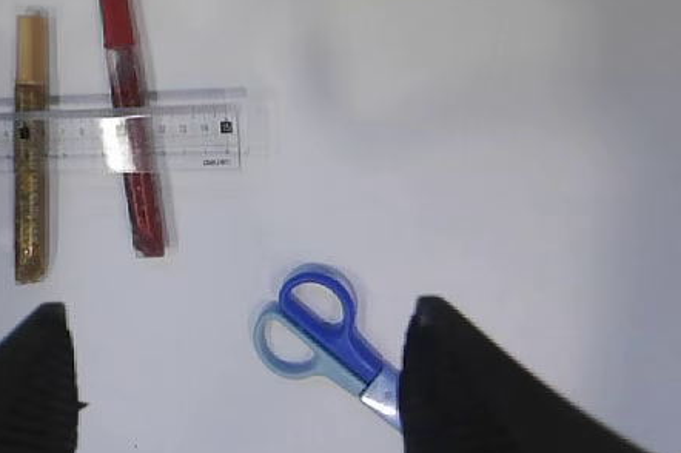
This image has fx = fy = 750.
Centering the tool tip on the blue scissors @ column 345, row 356 calls for a sideways translation of 5.2 centimeters right.
The remaining forward travel before the fingers are even with the blue scissors @ column 345, row 356 is 16.5 centimeters.
For the jaws to point directly at the blue scissors @ column 345, row 356, the camera frame direction is down.
